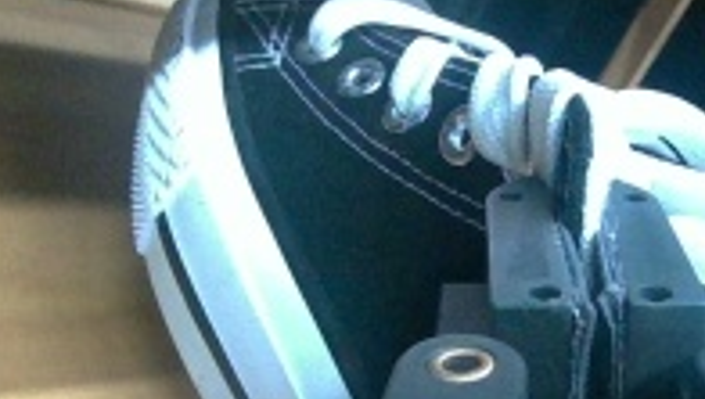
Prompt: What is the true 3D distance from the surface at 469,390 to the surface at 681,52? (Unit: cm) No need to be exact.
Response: about 134 cm

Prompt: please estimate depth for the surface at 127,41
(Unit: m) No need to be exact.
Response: about 0.30 m

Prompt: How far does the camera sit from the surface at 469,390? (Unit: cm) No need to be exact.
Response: about 7 cm

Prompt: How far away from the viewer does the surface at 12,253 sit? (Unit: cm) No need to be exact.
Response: about 19 cm

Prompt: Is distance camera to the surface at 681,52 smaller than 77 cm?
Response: no

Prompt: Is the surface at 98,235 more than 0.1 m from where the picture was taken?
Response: yes

